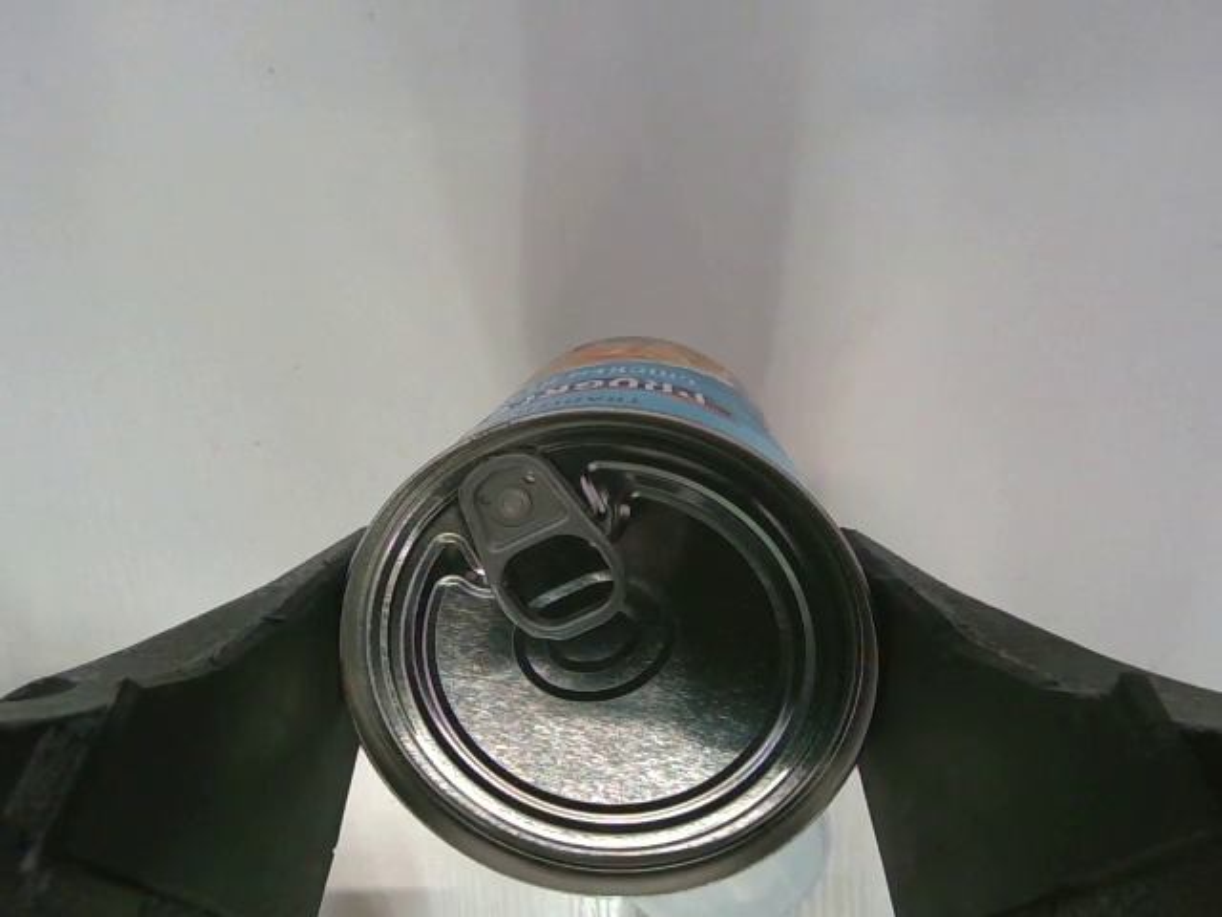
- How much is the width of the pale-lidded can? (Unit: inches) Round it. Leave out the unit.
= 3
- Guess how far the pale-lidded can is from the lens. (Unit: inches) Round it. Leave out the unit.
= 5
